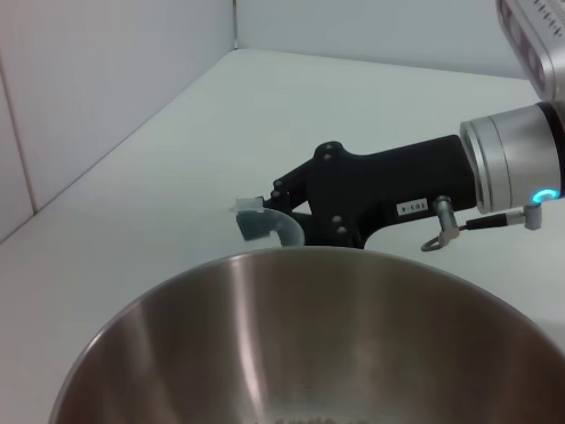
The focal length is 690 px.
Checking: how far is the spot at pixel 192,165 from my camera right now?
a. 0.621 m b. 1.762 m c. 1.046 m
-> a
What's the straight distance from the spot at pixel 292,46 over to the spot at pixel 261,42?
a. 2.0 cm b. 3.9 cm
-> b
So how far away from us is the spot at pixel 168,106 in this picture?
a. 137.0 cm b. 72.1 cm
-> b
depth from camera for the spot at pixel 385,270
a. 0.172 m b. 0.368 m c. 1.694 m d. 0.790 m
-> b
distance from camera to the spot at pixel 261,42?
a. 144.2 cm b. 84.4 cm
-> b
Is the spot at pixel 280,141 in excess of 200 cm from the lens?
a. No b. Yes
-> a
